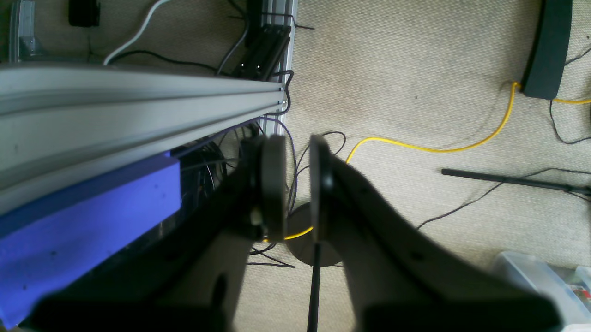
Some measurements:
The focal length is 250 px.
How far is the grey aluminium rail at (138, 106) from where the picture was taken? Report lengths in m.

roughly 0.16 m

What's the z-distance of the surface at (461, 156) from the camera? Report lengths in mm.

roughly 653 mm

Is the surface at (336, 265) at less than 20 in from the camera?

no

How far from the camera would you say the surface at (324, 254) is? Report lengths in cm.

roughly 77 cm

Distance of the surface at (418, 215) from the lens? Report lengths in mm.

roughly 717 mm

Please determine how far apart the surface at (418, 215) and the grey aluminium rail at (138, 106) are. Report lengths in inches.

roughly 29 in

